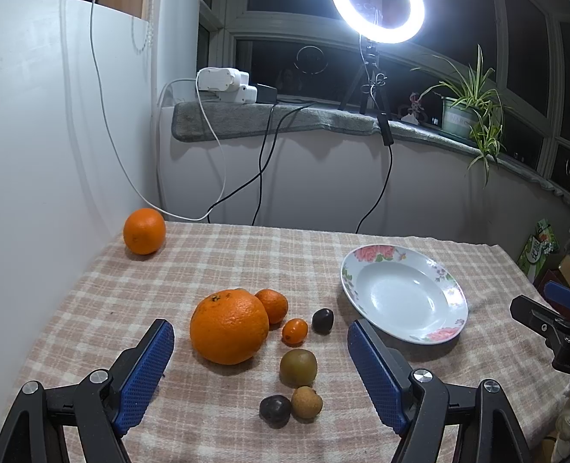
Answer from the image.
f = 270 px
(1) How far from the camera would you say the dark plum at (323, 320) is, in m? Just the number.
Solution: 0.26
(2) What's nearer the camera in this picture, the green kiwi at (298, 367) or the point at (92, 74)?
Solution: green kiwi at (298, 367)
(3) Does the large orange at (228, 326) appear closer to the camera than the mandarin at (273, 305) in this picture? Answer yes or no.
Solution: yes
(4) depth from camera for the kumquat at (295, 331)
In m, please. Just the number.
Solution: 0.25
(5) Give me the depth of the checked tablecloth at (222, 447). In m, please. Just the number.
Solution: 0.15
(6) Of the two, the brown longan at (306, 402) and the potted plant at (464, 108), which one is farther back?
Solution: potted plant
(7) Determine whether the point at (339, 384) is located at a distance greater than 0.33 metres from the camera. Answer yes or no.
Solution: no
